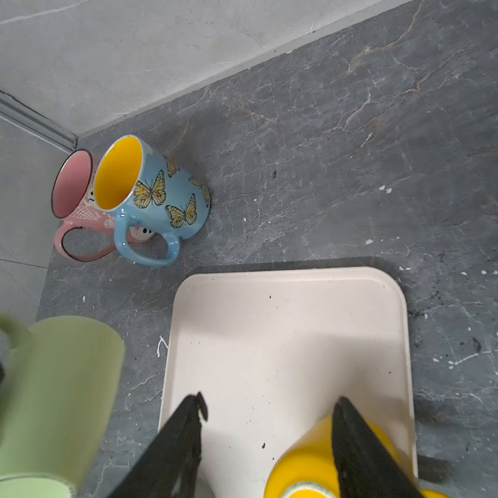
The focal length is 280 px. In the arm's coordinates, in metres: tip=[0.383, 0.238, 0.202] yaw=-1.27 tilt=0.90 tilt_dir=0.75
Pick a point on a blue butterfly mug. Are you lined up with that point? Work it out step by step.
Blue butterfly mug: pixel (152, 196)
Going straight down, the gripper lands at: (361, 369)
Error right in the image ≈ -0.186 m
Error up in the image ≈ 0.164 m
Image right, in the arm's axes = (cos(yaw), sin(yaw)) = (cos(-1.27), sin(-1.27)) = (0.296, -0.955)
Image up, in the arm's axes = (-sin(yaw), cos(yaw)) = (0.955, 0.296)
Move = error right × image right + error up × image up = -0.186 × (0.296, -0.955) + 0.164 × (0.955, 0.296) = (0.102, 0.226) m
Goal = tip + move = (0.383, 0.238) + (0.102, 0.226) = (0.485, 0.464) m
Distance to move = √(0.102² + 0.226²) = 0.248 m
Lined up (within 0.02 m)? 0.248 ≥ 0.02, so no
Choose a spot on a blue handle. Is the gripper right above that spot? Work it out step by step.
Blue handle: pixel (124, 222)
Going straight down, the gripper lands at: (361, 369)
Error right in the image ≈ -0.215 m
Error up in the image ≈ 0.139 m
Image right, in the arm's axes = (cos(yaw), sin(yaw)) = (cos(-1.27), sin(-1.27)) = (0.296, -0.955)
Image up, in the arm's axes = (-sin(yaw), cos(yaw)) = (0.955, 0.296)
Move = error right × image right + error up × image up = -0.215 × (0.296, -0.955) + 0.139 × (0.955, 0.296) = (0.069, 0.246) m
Goal = tip + move = (0.383, 0.238) + (0.069, 0.246) = (0.452, 0.484) m
Distance to move = √(0.069² + 0.246²) = 0.255 m
Lined up (within 0.02 m)? 0.255 ≥ 0.02, so no
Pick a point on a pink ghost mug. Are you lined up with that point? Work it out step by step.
Pink ghost mug: pixel (77, 173)
Going straight down, the gripper lands at: (361, 369)
Error right in the image ≈ -0.325 m
Error up in the image ≈ 0.226 m
Image right, in the arm's axes = (cos(yaw), sin(yaw)) = (cos(-1.27), sin(-1.27)) = (0.296, -0.955)
Image up, in the arm's axes = (-sin(yaw), cos(yaw)) = (0.955, 0.296)
Move = error right × image right + error up × image up = -0.325 × (0.296, -0.955) + 0.226 × (0.955, 0.296) = (0.120, 0.377) m
Goal = tip + move = (0.383, 0.238) + (0.120, 0.377) = (0.503, 0.615) m
Distance to move = √(0.120² + 0.377²) = 0.396 m
Lined up (within 0.02 m)? 0.396 ≥ 0.02, so no
